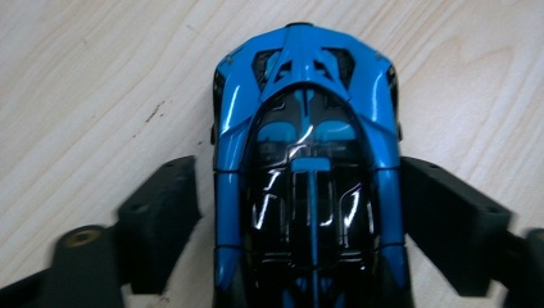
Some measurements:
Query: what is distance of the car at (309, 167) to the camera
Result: 7.4cm.
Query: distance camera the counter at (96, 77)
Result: 13.3cm.
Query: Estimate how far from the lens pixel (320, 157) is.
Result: 7.5cm.
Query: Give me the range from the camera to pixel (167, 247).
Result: 7.0cm.
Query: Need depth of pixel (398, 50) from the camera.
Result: 12.6cm.
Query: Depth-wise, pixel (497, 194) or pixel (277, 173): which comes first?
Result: Pixel (277, 173).
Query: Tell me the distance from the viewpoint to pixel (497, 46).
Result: 12.4cm.
